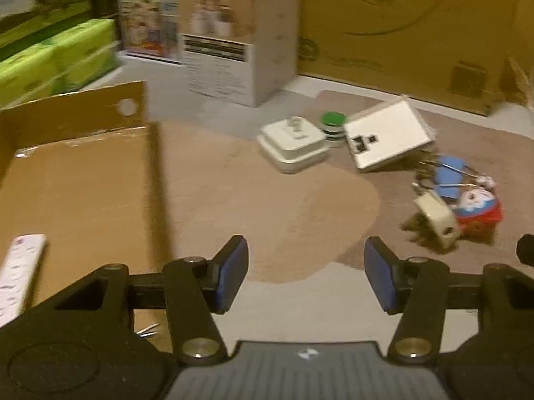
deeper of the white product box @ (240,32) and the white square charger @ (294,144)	The white product box
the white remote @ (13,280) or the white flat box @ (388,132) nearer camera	The white remote
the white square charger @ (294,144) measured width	6.7 centimeters
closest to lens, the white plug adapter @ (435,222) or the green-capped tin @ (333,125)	The white plug adapter
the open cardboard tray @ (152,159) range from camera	38.4 centimeters
